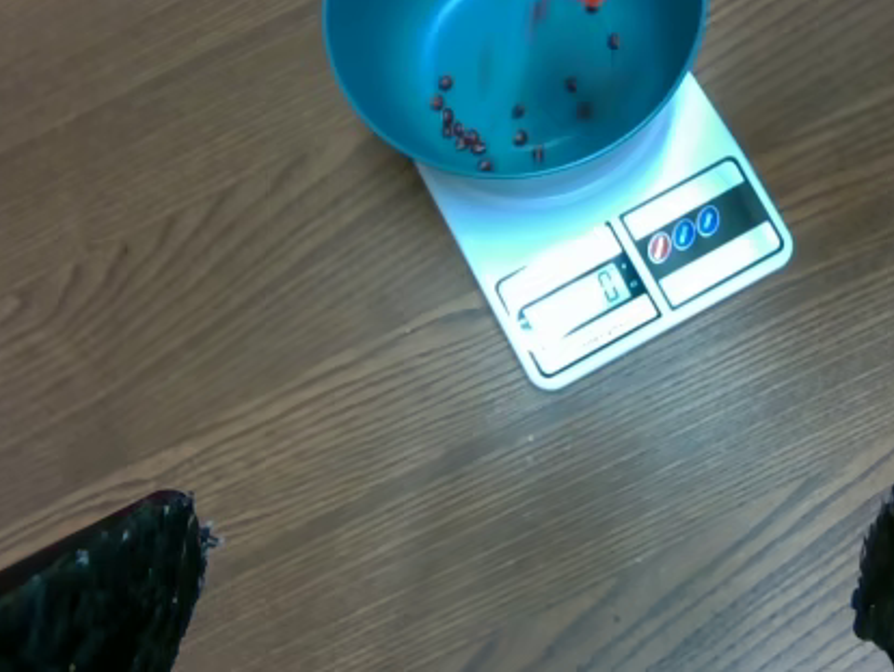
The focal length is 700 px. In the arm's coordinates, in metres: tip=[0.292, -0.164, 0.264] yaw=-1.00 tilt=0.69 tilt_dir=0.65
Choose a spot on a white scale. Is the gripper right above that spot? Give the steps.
White scale: at (612, 243)
Spot straight below the gripper: (575, 473)
Error right in the image ≈ 0.019 m
Error up in the image ≈ 0.115 m
Image right, in the arm's axes = (cos(yaw), sin(yaw)) = (cos(-1.00), sin(-1.00)) = (0.540, -0.841)
Image up, in the arm's axes = (-sin(yaw), cos(yaw)) = (0.841, 0.540)
Move = error right × image right + error up × image up = 0.019 × (0.540, -0.841) + 0.115 × (0.841, 0.540) = (0.107, 0.046) m
Goal = tip + move = (0.292, -0.164) + (0.107, 0.046) = (0.399, -0.118) m
Length of the move = √(0.107² + 0.046²) = 0.116 m
Lined up (within 0.02 m)? 0.116 ≥ 0.02, so no
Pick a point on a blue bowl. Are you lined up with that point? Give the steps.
Blue bowl: at (420, 22)
Spot straight below the gripper: (575, 473)
Error right in the image ≈ -0.080 m
Error up in the image ≈ 0.225 m
Image right, in the arm's axes = (cos(yaw), sin(yaw)) = (cos(-1.00), sin(-1.00)) = (0.540, -0.841)
Image up, in the arm's axes = (-sin(yaw), cos(yaw)) = (0.841, 0.540)
Move = error right × image right + error up × image up = -0.080 × (0.540, -0.841) + 0.225 × (0.841, 0.540) = (0.146, 0.189) m
Goal = tip + move = (0.292, -0.164) + (0.146, 0.189) = (0.438, 0.025) m
Length of the move = √(0.146² + 0.189²) = 0.239 m
Lined up (within 0.02 m)? 0.239 ≥ 0.02, so no
